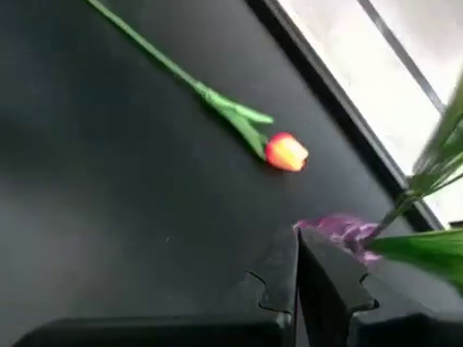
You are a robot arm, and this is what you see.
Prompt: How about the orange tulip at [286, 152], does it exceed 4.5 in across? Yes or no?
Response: no

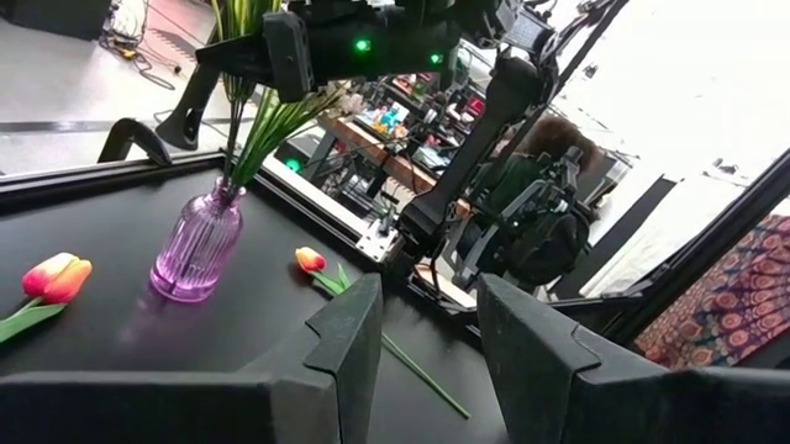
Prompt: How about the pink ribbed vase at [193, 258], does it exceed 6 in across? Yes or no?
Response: no

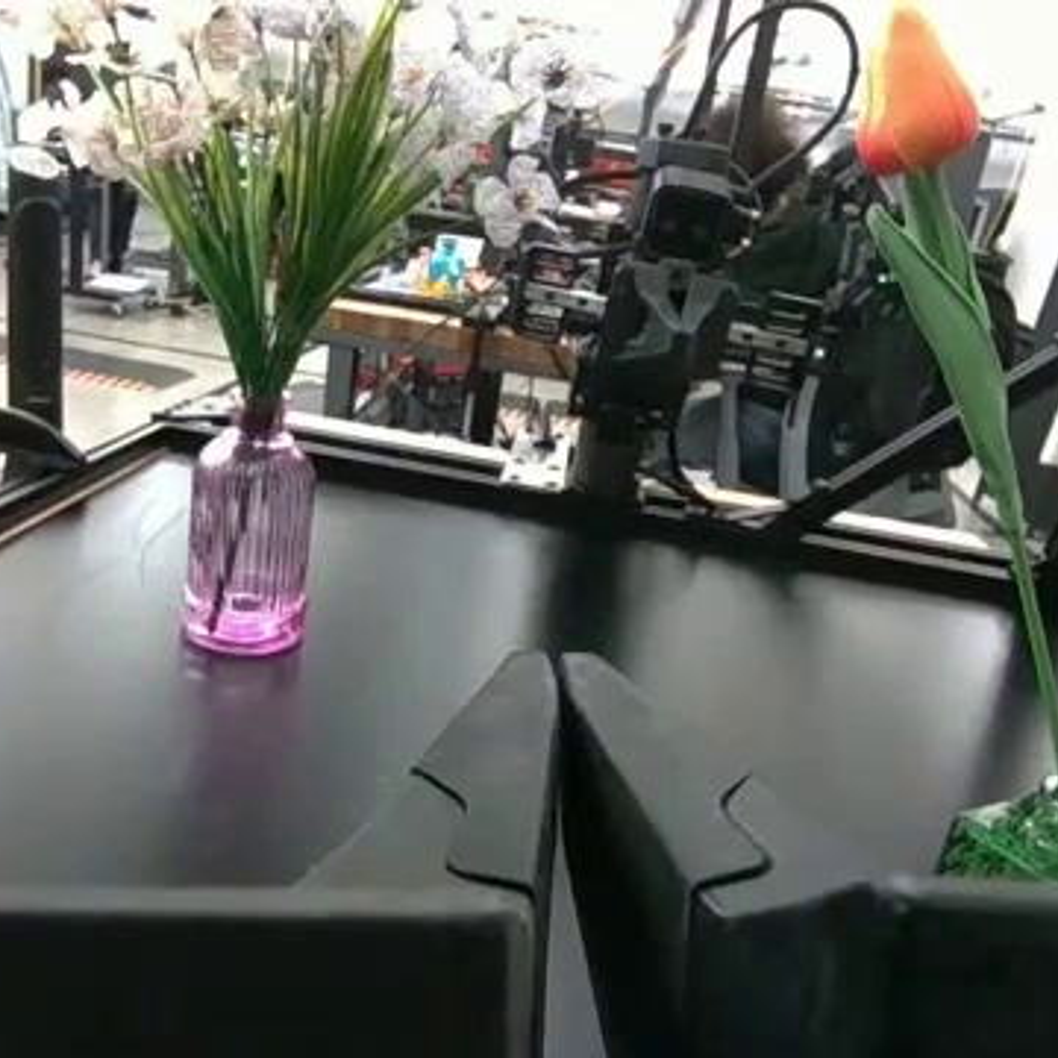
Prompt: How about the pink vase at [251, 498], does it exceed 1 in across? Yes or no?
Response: yes

